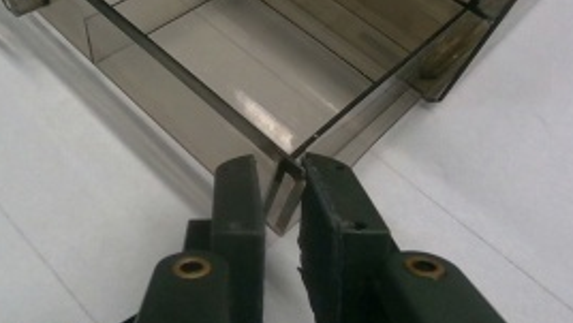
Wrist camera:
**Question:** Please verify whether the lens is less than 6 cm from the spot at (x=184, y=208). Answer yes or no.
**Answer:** no

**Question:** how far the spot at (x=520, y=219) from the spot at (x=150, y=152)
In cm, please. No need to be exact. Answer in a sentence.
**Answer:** I'd say 11 cm.

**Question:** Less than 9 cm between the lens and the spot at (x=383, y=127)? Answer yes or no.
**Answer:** no

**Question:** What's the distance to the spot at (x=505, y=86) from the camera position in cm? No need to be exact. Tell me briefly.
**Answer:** Somewhere near 18 cm.

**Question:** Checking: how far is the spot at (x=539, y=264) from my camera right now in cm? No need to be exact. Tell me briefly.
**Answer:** Maybe 14 cm.

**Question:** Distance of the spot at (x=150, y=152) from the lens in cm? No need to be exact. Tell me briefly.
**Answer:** Approximately 13 cm.

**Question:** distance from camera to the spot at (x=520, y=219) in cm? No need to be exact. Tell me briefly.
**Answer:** Maybe 15 cm.

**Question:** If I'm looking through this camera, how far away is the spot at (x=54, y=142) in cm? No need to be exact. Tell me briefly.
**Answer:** 13 cm or so.

